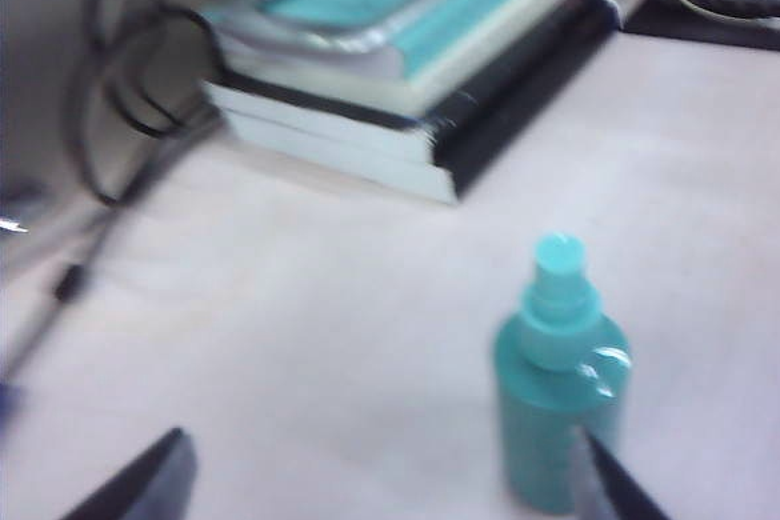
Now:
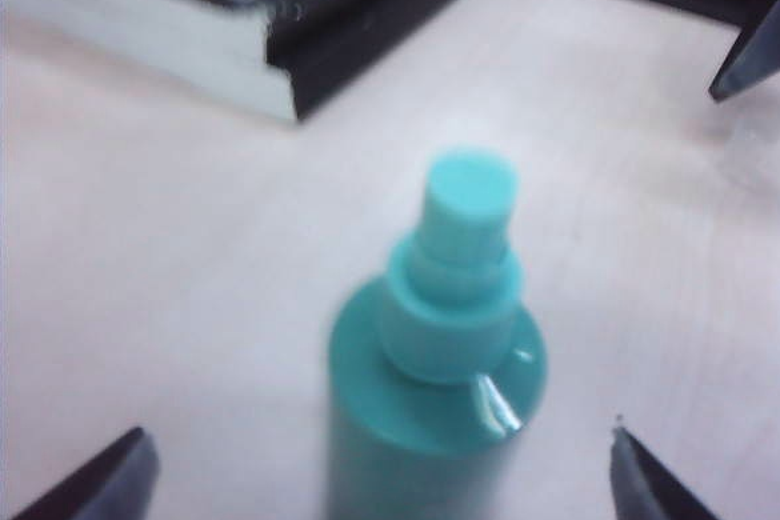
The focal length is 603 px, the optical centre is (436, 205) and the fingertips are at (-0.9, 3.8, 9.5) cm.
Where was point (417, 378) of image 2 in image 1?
[545, 368]
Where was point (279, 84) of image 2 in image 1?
[442, 177]
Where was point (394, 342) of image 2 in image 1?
[529, 347]
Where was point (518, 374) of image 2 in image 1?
[608, 361]
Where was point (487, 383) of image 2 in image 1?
[588, 368]
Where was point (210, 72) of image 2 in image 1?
[391, 174]
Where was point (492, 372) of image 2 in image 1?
[590, 361]
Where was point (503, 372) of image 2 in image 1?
[598, 361]
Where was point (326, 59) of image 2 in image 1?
[475, 152]
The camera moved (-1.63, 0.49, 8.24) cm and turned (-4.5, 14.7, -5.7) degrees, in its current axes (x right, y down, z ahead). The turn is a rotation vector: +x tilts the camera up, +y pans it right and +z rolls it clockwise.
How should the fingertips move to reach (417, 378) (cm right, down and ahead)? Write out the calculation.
Same point in image 1: (545, 368)
Lens distortion: small
With the camera's turn undone = (545, 368) rotated by (4.5, -14.7, 5.7) degrees = (375, 319)
Shift in y = 319 − 378 = -59 px
Pixels from centre = 319 − 205 = 114 px
Depth = (focal length × move down − pixels from centre × move ahead) ÷ shift = (603 × 0.49 − 114 × 8.24) ÷ (-59) = (295.47 − 939.36) ÷ (-59) = -643.89 ÷ (-59) = 10.9 cm
Right of the camera = (x − centre x) × depth ÷ focal length = (417 − 436) × 10.9 ÷ 603 = -0.3 cm
Down from the camera = (y − centre y) × depth ÷ focal length = (378 − 205) × 10.9 ÷ 603 = 3.1 cm
Offset = (right, down, depth) − fingertips = (-0.3, 3.1, 10.9) − (-0.9, 3.8, 9.5) = (0.6, -0.7, 1.4) cm
Is that point where the fingertips would close? no
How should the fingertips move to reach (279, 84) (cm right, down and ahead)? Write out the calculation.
Same point in image 1: (442, 177)
Lens distortion: small
With the camera's turn undone = (442, 177) rotated by (4.5, -14.7, 5.7) degrees = (289, 120)
Shift in y = 120 − 84 = 36 px
Pixels from centre = 120 − 205 = -85 px
Depth = (focal length × move down − pixels from centre × move ahead) ÷ shift = (603 × 0.49 − (-85) × 8.24) ÷ 36 = (295.47 − (-700.4)) ÷ 36 = 995.87 ÷ 36 = 27.7 cm
Right of the camera = (x − centre x) × depth ÷ focal length = (279 − 436) × 27.7 ÷ 603 = -7.2 cm
Down from the camera = (y − centre y) × depth ÷ focal length = (84 − 205) × 27.7 ÷ 603 = -5.6 cm
Offset = (right, down, depth) − fingertips = (-7.2, -5.6, 27.7) − (-0.9, 3.8, 9.5) = (-6.3, -9.4, 18.2) cm
Is that point where the fingertips would close? no
